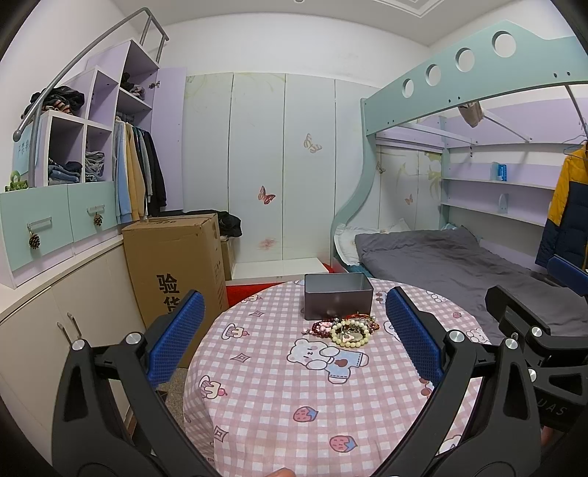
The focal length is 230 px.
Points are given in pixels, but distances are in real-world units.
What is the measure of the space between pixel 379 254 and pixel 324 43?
1766mm

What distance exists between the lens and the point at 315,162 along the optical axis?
163.4cm

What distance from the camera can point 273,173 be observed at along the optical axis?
1.601 metres

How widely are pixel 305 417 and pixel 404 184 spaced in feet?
6.271

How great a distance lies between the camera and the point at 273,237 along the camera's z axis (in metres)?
1.687

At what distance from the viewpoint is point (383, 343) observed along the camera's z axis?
349 millimetres

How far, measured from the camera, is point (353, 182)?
1708 millimetres

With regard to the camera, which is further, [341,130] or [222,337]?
[341,130]

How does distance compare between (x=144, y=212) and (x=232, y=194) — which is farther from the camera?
(x=232, y=194)

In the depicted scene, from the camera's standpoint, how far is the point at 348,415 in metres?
0.208

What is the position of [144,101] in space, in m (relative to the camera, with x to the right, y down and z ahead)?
(-1.123, -0.931, 1.219)

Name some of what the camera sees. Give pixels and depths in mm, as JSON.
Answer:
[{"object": "tall cardboard box", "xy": [176, 261], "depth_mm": 894}, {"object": "open grey metal box", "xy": [337, 295], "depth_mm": 432}, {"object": "wardrobe", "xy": [257, 165], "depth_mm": 1571}, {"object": "pink checked cloth", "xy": [279, 404], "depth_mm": 234}]

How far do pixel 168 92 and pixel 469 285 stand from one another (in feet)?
7.317

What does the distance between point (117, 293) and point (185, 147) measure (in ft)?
3.655

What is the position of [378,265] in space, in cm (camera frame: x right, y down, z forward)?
(47.5, 22.2, 124.1)

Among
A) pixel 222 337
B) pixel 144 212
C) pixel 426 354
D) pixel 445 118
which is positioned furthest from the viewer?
pixel 445 118

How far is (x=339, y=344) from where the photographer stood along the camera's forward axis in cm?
36.2

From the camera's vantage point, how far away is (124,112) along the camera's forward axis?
3.608ft
